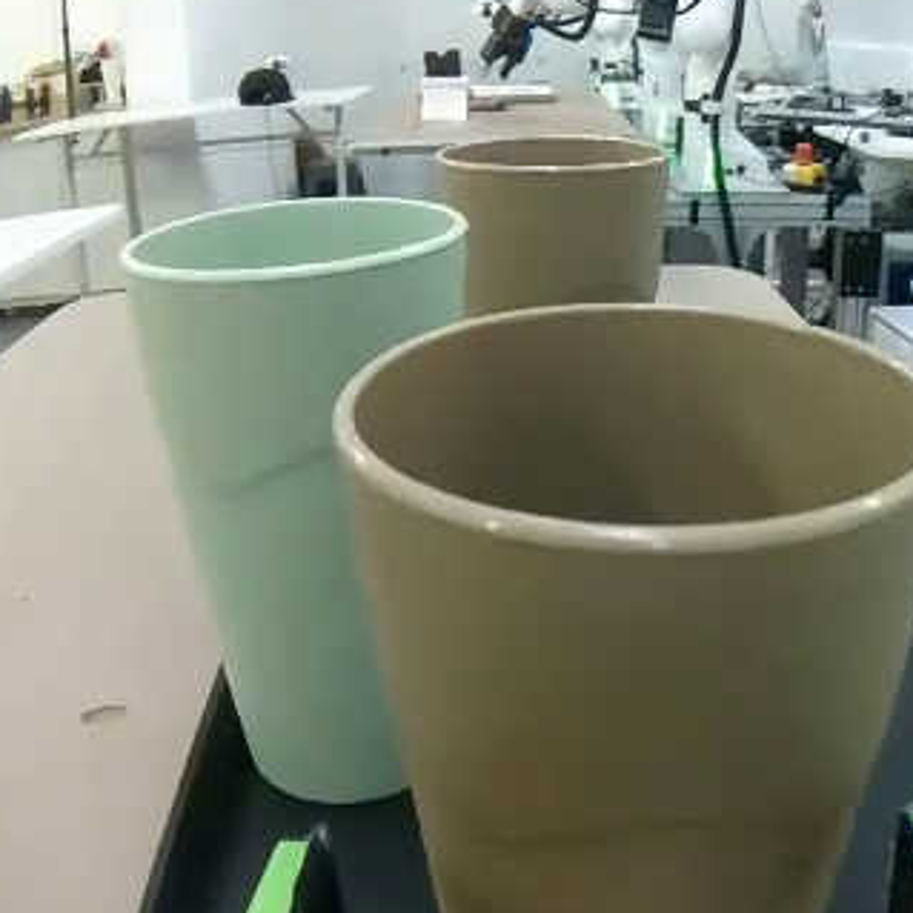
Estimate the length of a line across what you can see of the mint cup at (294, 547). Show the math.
True size ~ 17.0 cm
Edges: (294, 201), (294, 794)
Size in the image = 794 - 201 = 593 px
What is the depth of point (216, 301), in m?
0.207
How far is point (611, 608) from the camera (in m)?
0.111
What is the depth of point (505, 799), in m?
0.131
